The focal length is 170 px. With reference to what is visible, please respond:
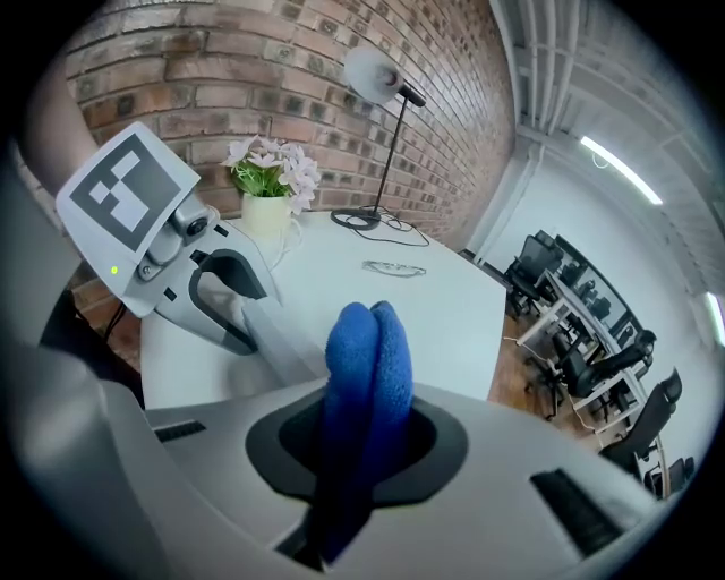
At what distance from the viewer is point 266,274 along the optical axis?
0.165 m

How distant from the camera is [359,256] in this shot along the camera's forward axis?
0.365 metres

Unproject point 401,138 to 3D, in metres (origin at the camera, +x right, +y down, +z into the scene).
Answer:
(0.163, -0.596, 0.541)

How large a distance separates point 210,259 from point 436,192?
1.254 meters

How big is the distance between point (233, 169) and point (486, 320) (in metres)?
0.606

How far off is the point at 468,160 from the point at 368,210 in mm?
1164

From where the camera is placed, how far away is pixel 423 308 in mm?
286

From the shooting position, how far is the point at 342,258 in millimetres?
340

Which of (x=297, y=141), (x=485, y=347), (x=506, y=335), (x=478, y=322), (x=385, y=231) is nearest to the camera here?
(x=485, y=347)

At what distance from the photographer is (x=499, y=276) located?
111.38 inches

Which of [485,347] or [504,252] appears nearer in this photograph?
[485,347]

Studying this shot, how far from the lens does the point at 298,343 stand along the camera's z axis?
0.398ft

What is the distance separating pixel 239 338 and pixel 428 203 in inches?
47.86

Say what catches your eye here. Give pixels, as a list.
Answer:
- folded blue cloth [368,352]

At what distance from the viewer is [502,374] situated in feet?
3.828

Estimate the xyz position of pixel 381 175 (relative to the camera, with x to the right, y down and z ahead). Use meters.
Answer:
(0.082, -0.455, 0.609)

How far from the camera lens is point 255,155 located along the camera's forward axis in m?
0.254

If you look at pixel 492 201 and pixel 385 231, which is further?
pixel 492 201
